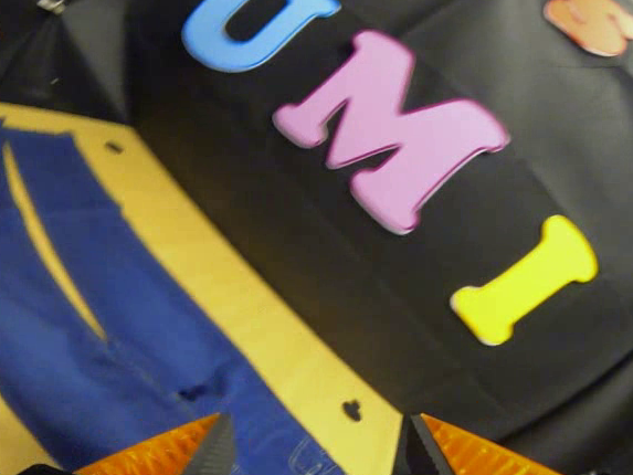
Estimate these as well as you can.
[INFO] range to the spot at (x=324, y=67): 64 cm
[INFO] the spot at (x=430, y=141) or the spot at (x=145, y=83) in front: the spot at (x=430, y=141)
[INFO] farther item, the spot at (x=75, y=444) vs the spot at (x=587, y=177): the spot at (x=587, y=177)
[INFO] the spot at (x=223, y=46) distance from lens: 64 cm
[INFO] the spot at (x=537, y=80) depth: 56 cm
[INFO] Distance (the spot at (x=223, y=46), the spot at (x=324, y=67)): 23 cm
